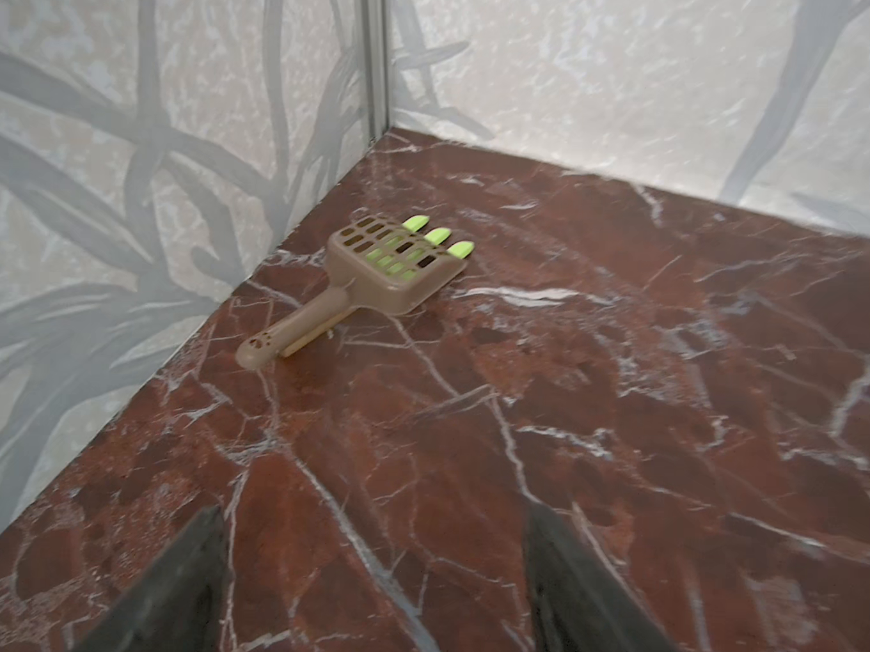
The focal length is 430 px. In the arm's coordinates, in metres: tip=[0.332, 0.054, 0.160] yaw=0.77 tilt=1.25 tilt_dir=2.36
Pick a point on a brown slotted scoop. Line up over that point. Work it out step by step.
Brown slotted scoop: pixel (387, 266)
Spot straight below the gripper: (396, 644)
Gap right in the picture ≈ 0.003 m
Gap up in the picture ≈ 0.203 m
Picture right, in the arm's axes = (cos(yaw), sin(yaw)) = (cos(0.77), sin(0.77)) = (0.718, 0.696)
Picture up, in the arm's axes = (-sin(yaw), cos(yaw)) = (-0.696, 0.718)
Move = gap right · picture right + gap up · picture up = 0.003 · (0.718, 0.696) + 0.203 · (-0.696, 0.718) = (-0.139, 0.148) m
Goal = tip + move = (0.332, 0.054) + (-0.139, 0.148) = (0.193, 0.202) m
Distance to move = √((-0.139)² + 0.148²) = 0.203 m
Lined up already (within 0.02 m)? 0.203 ≥ 0.02, so no
